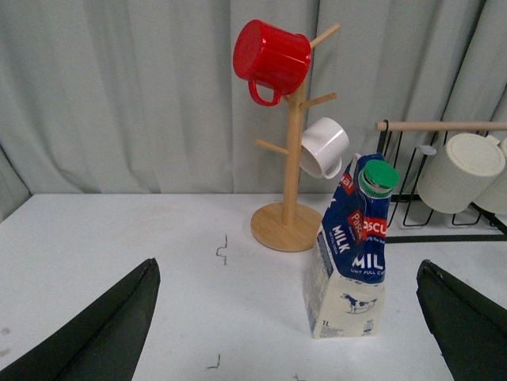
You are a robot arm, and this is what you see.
Prompt: How distant is the cup at (325, 140) from the gripper fingertips?
Response: 391 mm

